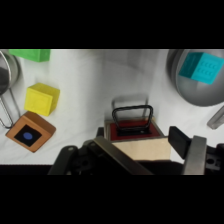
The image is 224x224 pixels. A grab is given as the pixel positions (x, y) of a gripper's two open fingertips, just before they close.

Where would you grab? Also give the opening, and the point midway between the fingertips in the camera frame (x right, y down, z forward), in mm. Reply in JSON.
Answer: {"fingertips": [[29, 85], [58, 108]], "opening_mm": 86, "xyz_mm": [-173, -41, 309]}

